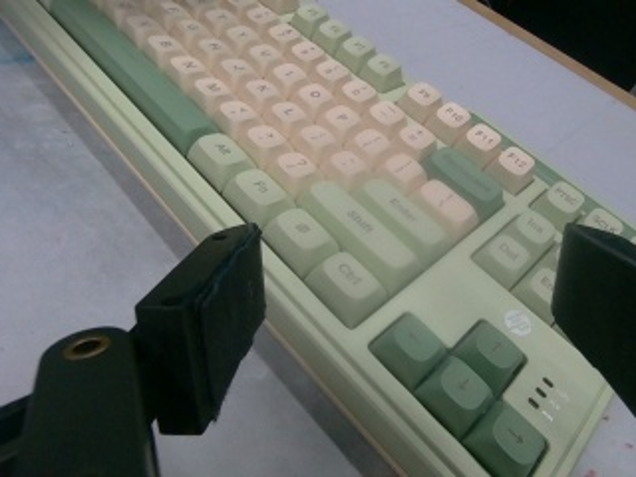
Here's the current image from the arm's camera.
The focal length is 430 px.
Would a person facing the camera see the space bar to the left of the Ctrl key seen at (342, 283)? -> No
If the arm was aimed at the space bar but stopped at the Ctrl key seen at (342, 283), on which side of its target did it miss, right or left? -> Right
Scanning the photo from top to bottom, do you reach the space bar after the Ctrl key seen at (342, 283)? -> No
